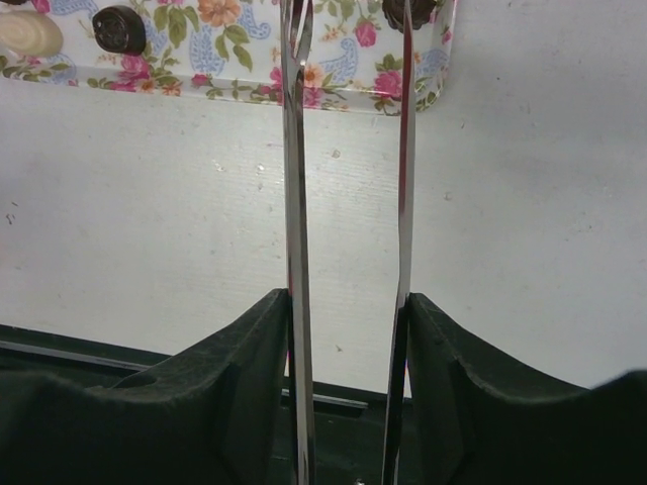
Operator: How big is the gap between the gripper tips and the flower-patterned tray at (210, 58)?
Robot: 19.8 cm
